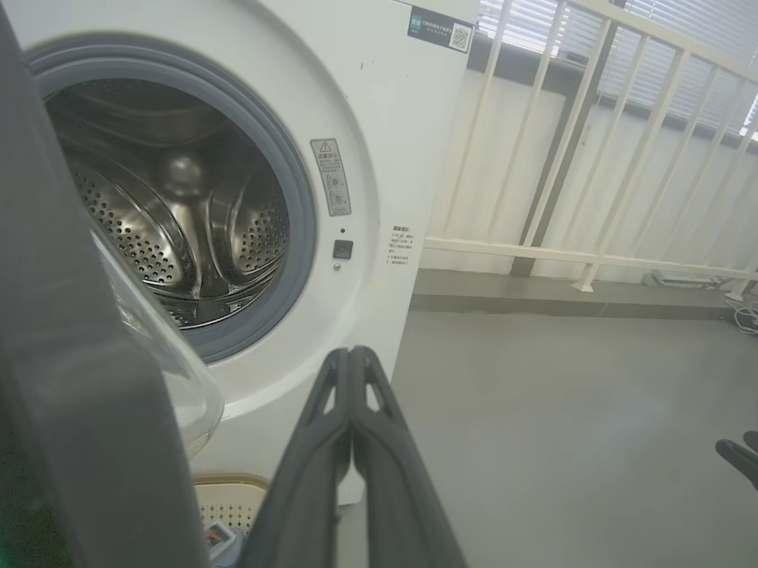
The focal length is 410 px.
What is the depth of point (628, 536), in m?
0.696
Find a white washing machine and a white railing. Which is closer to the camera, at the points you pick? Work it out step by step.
White washing machine: at (301, 87), depth ≈ 37.0 cm
White railing: at (704, 221), depth ≈ 162.7 cm
Comparison: 37.0 < 162.7
Closer: white washing machine
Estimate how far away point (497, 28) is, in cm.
116.3
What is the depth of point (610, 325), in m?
1.538
